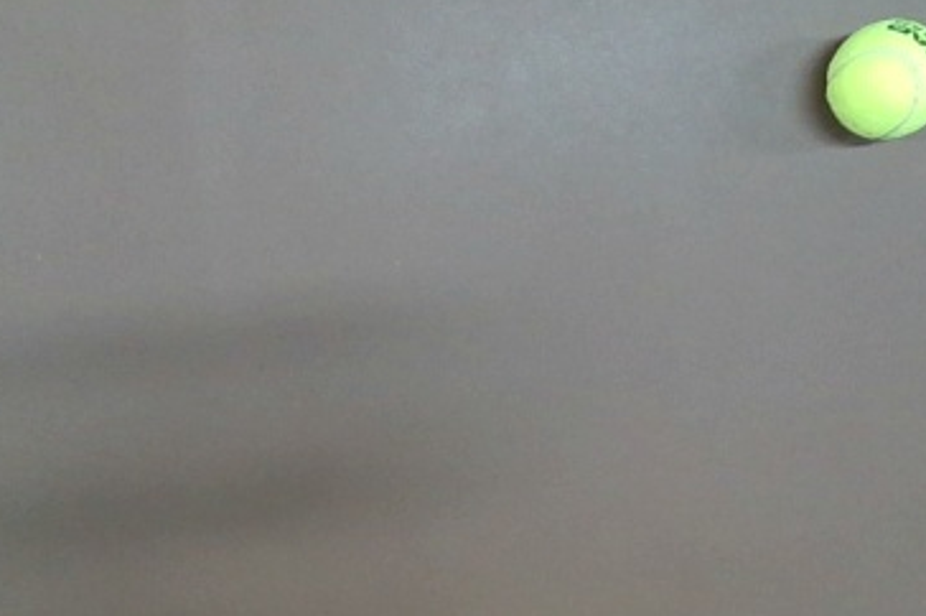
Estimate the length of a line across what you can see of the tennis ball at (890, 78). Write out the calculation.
True size ≈ 6.3 cm
Edges: (890, 21), (890, 138)
Size in the image = 138 − 21 = 117 px
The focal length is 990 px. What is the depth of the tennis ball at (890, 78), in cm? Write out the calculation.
Depth = focal length × true size ÷ size in the image = 990 × 6.3 ÷ 117 = 53.3 cm
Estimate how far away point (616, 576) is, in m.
0.658
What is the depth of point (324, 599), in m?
0.660
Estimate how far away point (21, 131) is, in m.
0.592
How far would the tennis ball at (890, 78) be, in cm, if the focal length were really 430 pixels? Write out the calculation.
Depth = focal length × true size ÷ size in the image = 430 × 6.3 ÷ 117 = 23.2 cm
